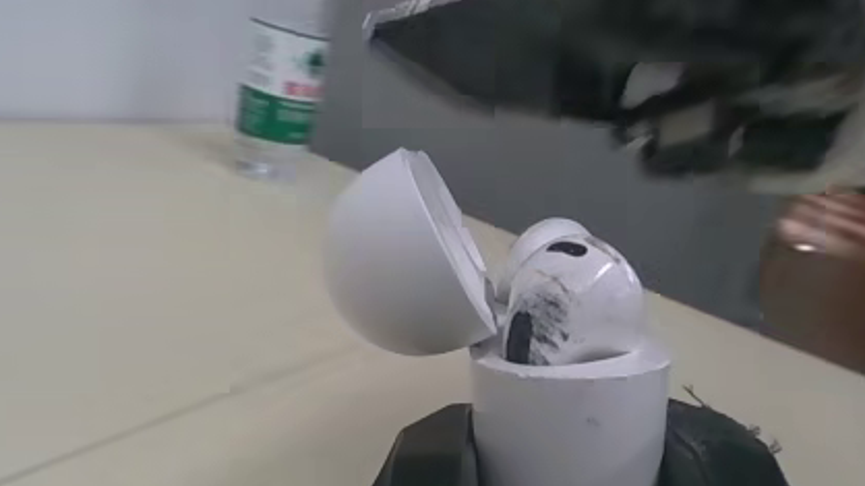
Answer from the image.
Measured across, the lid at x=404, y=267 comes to 16 mm.
